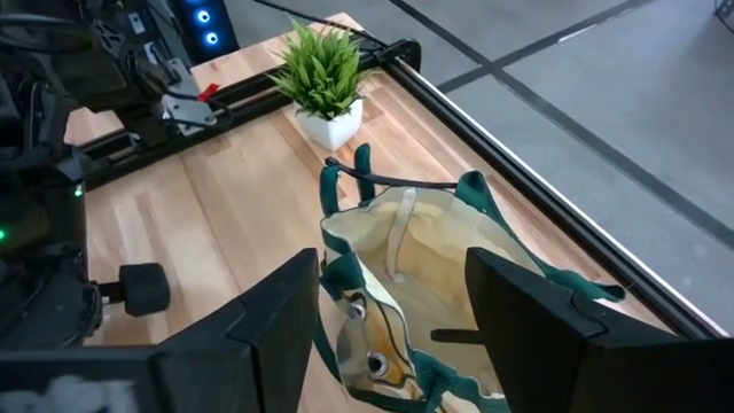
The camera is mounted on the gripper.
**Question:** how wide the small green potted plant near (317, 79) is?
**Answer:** 106mm wide.

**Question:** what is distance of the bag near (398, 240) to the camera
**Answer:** I'd estimate 351mm.

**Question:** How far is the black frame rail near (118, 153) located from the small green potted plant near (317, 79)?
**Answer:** About 308mm, straight-line.

